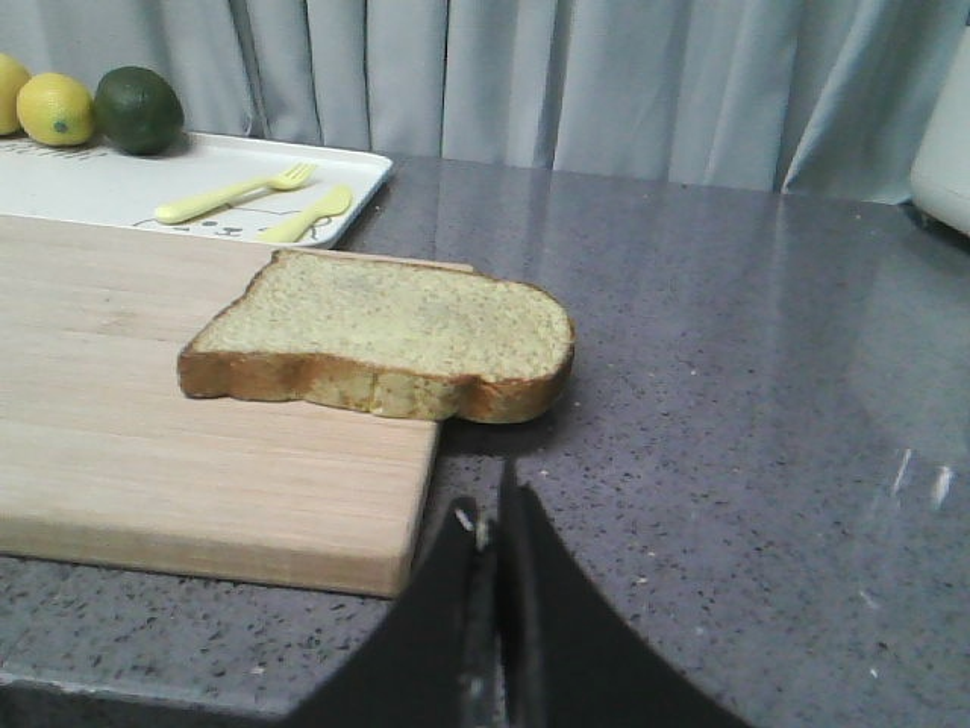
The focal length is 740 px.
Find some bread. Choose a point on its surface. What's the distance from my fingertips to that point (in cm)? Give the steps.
Where the fingertips would meet: at (499, 551), depth ≈ 11.7 cm
Bread: at (387, 337), depth ≈ 28.9 cm
Ahead = object depth - fingertip depth = 28.9 - 11.7 = 17.2 cm
Right of the fingertips ≈ -3.9 cm
Down from the fingertips ≈ -3.5 cm
Total distance = √(ahead² + right² + down²) = √(17.2² + (-3.9)² + (-3.5)²) = 18.0 cm
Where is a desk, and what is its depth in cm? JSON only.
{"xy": [728, 455], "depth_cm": 29.9}
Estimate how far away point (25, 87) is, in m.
0.61
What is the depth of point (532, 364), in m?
0.28
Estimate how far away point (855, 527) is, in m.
0.26
